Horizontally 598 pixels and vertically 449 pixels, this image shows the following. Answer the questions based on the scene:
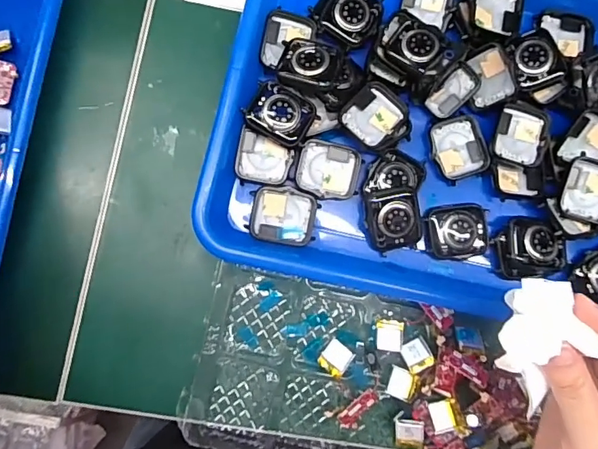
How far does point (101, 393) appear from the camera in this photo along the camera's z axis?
0.343m

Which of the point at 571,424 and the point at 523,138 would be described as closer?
the point at 571,424

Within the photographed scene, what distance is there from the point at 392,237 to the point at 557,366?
0.121 meters

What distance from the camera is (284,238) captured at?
32.8 centimetres

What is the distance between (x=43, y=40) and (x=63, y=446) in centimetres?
72.7

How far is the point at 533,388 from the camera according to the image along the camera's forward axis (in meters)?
0.258

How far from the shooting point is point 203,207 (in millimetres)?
308

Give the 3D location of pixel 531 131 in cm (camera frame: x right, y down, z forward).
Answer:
(16.6, -6.7, 33.9)

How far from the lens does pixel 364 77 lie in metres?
0.332

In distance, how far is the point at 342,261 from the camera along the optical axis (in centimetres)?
33.7

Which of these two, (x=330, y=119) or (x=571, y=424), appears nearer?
(x=571, y=424)

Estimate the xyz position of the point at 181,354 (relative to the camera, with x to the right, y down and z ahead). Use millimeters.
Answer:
(-80, 87, 345)

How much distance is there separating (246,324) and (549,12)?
0.318 metres

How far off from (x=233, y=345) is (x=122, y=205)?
124 millimetres

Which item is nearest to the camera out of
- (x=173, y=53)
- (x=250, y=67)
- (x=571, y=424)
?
(x=571, y=424)

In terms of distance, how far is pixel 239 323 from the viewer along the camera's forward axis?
348 millimetres

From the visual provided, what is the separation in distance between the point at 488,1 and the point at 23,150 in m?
0.332

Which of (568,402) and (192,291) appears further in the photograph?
(192,291)

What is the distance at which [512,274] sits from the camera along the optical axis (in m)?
0.339

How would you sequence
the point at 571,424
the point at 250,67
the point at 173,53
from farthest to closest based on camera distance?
1. the point at 173,53
2. the point at 250,67
3. the point at 571,424

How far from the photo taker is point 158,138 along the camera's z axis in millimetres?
344

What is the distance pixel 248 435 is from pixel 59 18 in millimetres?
310

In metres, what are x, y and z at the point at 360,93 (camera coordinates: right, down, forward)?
(0.042, -0.090, 0.326)
